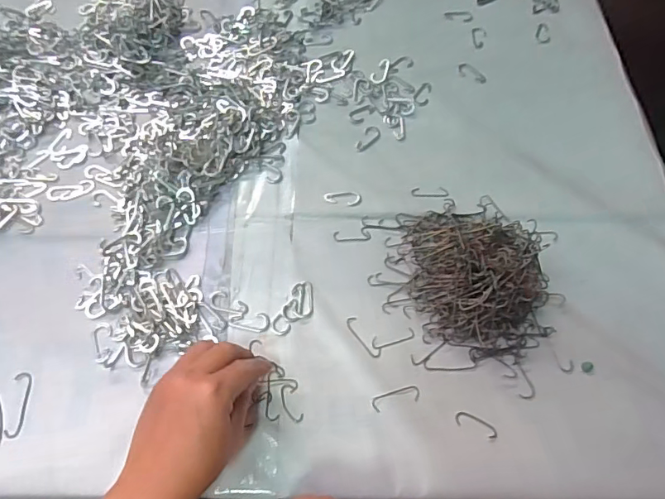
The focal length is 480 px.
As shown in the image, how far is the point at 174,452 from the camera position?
29.0cm

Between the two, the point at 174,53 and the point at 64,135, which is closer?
the point at 64,135

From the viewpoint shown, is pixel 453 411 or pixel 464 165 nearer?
pixel 453 411

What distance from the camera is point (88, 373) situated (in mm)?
403

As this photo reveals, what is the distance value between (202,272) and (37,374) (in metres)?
0.167

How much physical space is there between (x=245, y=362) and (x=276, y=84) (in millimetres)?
359

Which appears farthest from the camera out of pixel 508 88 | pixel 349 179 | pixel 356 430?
pixel 508 88

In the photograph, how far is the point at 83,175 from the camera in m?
0.506

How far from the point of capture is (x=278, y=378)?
0.409 m

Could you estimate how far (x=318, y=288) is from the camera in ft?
1.479

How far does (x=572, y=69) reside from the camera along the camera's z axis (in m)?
0.595

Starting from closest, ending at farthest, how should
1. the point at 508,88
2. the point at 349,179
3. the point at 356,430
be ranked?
the point at 356,430 → the point at 349,179 → the point at 508,88

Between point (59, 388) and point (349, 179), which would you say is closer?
point (59, 388)

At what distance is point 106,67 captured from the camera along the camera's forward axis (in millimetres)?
567

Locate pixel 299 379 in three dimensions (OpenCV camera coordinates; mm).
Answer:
(-29, 113, 409)

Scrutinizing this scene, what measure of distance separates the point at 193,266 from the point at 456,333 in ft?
0.828

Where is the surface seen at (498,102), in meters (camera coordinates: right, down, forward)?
(0.191, -0.170, 0.576)

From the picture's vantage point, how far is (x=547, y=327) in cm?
43.9

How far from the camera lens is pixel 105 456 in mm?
377

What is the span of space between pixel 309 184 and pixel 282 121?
3.54 inches

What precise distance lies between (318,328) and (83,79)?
41.6 centimetres

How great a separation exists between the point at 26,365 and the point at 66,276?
87 mm

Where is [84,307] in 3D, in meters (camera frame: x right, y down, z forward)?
(-0.231, 0.054, 0.431)
